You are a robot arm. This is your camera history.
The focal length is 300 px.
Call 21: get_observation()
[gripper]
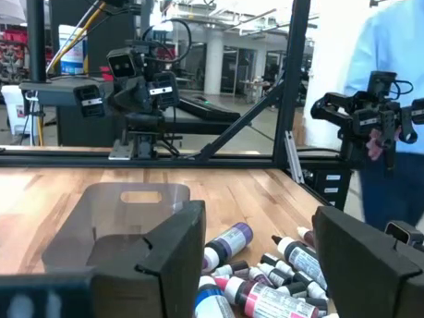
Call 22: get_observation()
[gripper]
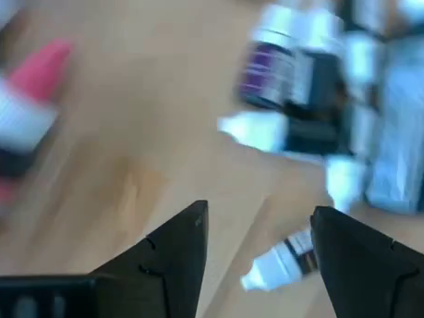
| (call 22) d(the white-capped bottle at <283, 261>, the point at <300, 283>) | 22 mm. |
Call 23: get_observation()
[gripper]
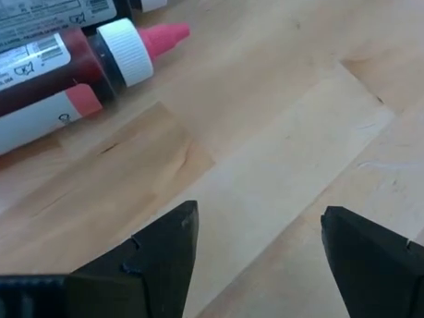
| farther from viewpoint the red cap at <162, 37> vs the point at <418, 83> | The point at <418, 83>. |
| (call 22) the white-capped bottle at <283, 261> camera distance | 130 mm. |
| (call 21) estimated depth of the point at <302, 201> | 651 mm. |
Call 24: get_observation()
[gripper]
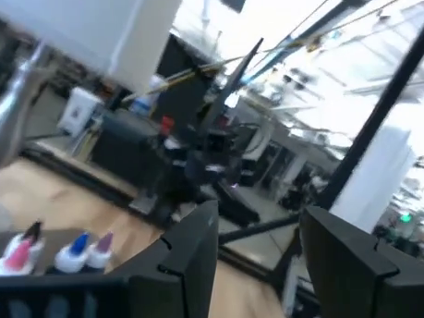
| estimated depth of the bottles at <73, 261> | 372 mm. |
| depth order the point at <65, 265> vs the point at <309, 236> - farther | The point at <65, 265>. |
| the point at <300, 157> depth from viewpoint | 3526 mm. |
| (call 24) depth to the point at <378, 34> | 3384 mm. |
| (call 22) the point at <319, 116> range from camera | 120 mm. |
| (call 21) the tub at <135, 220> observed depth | 428 mm. |
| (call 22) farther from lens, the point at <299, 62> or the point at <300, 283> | The point at <300, 283>. |
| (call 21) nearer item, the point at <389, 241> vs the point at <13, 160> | The point at <389, 241>. |
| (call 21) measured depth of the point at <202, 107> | 1202 mm. |
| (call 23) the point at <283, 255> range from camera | 130 mm. |
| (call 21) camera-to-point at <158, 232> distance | 80 mm. |
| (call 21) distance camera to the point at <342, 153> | 1045 mm. |
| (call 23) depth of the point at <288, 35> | 170 mm. |
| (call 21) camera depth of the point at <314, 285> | 322 mm. |
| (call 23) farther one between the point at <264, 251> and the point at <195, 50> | The point at <195, 50>. |
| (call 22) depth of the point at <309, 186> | 138 mm. |
